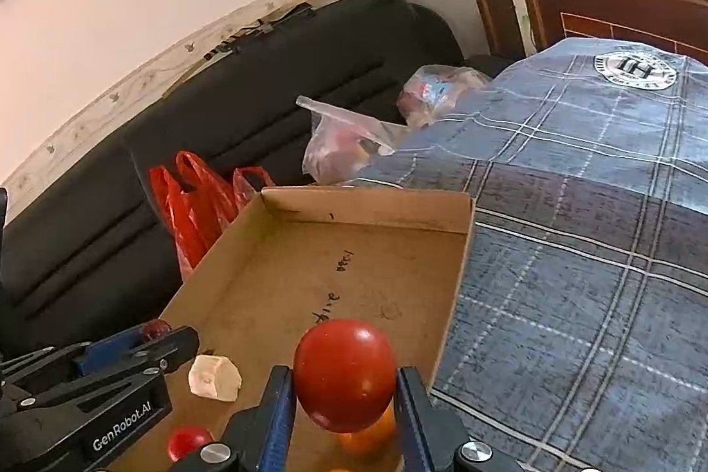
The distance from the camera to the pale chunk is 23.9 cm.
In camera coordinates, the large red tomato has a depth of 10.7 cm.
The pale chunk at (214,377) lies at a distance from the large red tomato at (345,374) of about 16.0 cm.
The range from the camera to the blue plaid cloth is 24.5 cm.
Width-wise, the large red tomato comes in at 3.0 cm.
